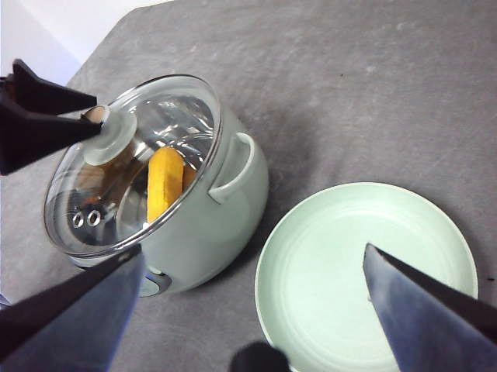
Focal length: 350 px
In the pointing direction, the distance still to close between the jaws and the corn at pixel (164,184) is 278 mm.
